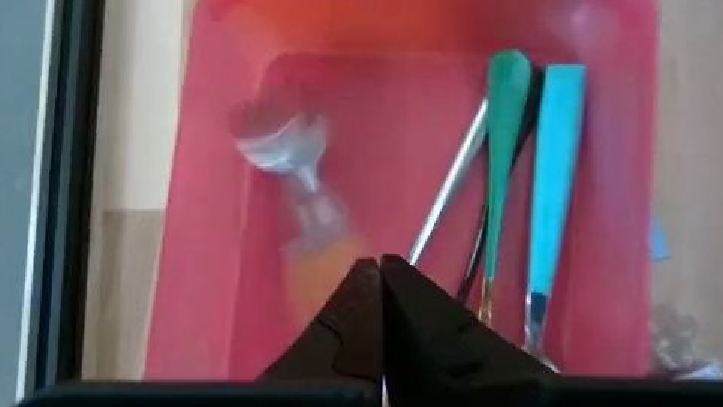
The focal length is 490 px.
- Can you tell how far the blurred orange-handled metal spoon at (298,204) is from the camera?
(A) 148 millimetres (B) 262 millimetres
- (B) 262 millimetres
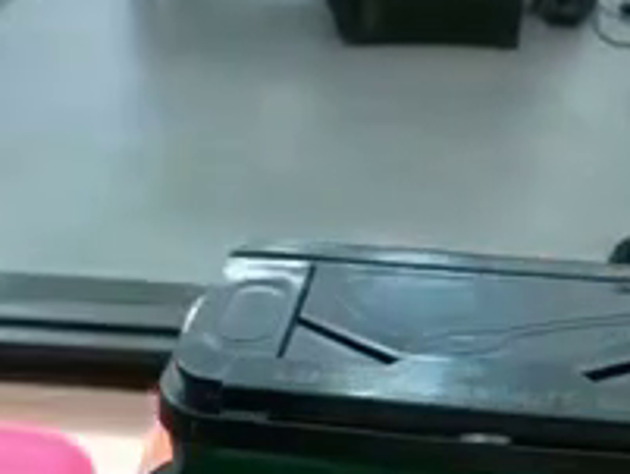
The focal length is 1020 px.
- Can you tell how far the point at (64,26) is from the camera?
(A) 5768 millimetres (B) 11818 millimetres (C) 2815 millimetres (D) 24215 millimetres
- (C) 2815 millimetres
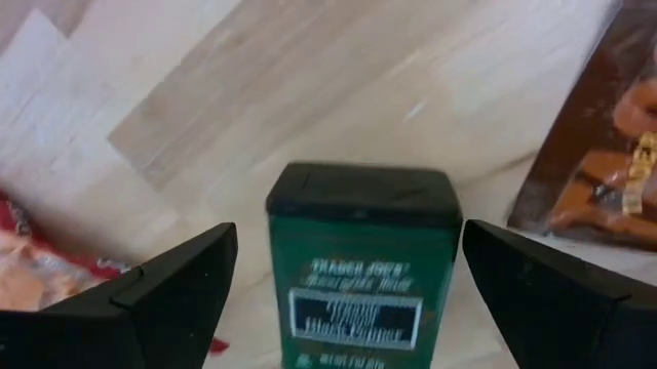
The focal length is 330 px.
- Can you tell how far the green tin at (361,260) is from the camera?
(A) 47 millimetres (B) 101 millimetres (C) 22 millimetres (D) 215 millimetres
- (B) 101 millimetres
